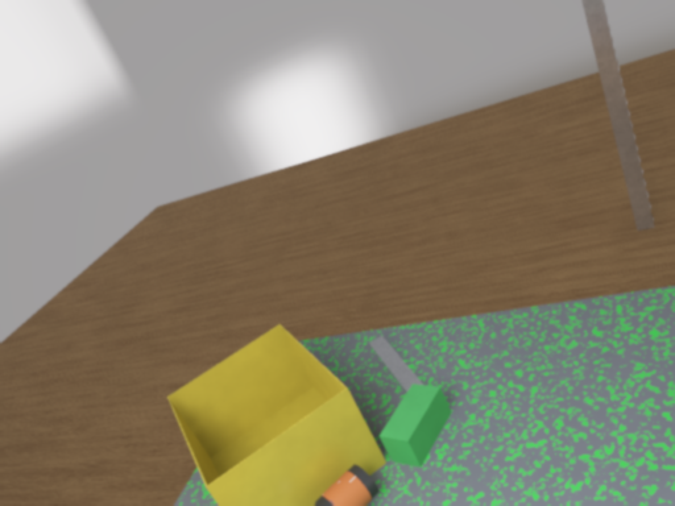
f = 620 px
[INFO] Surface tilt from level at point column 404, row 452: 90°
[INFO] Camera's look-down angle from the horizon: 23°
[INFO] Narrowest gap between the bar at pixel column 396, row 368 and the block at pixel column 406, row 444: 3 centimetres
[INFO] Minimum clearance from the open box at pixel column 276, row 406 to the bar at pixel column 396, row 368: 11 centimetres
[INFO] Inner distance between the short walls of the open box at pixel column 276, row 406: 28 centimetres
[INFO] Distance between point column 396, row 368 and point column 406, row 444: 24 centimetres
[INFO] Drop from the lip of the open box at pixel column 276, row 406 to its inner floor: 15 centimetres
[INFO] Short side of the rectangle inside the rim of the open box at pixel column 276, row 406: 23 centimetres
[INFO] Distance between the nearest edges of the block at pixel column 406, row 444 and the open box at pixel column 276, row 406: 1 centimetre
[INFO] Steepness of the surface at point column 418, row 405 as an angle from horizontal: 0°
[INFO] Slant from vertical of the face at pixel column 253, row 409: 0°
